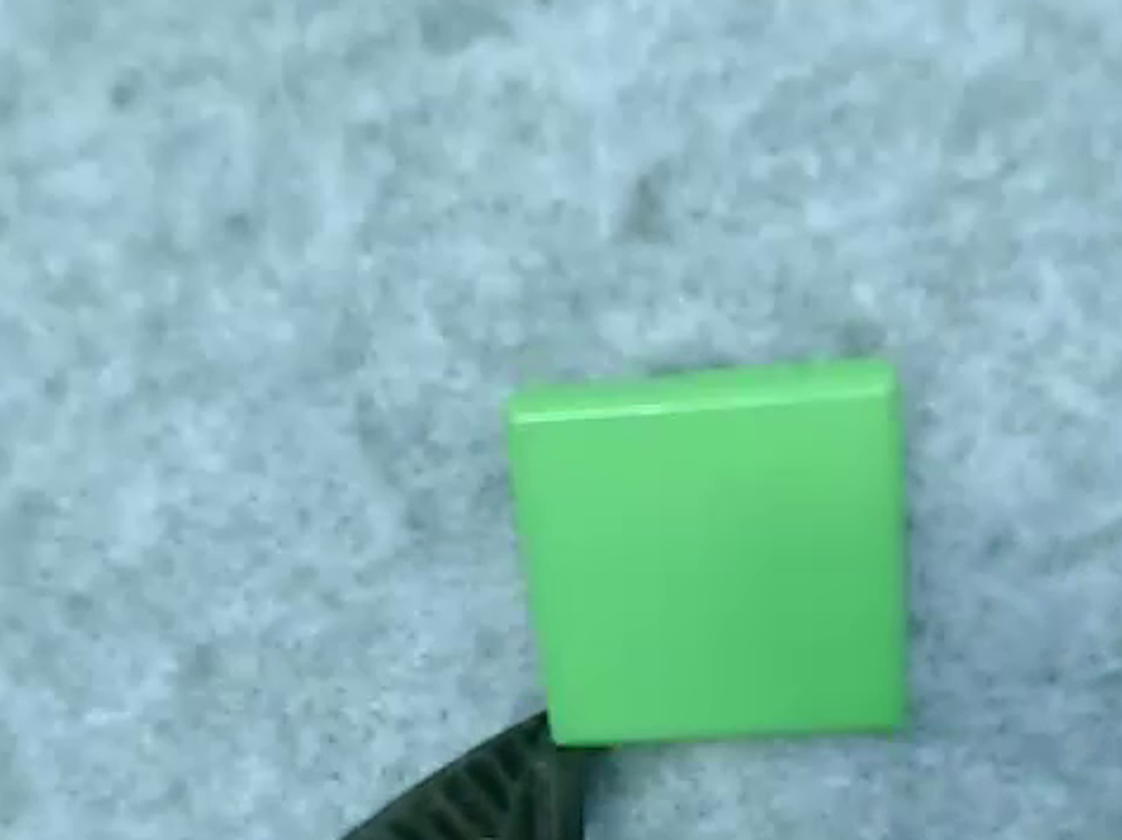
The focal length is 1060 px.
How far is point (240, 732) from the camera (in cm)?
11.5
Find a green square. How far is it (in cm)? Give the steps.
Pixel: (713, 524)
Opposite edges: (525, 563), (903, 544)
Size in the image = √((903 − 525)² + (563 − 544)²) = 378 px
Real size ≈ 3.4 cm
Depth = focal length × real size / size in the image = 1060 × 3.4 / 378 = 9.5 cm
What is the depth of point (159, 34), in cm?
9.2
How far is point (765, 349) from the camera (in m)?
0.10
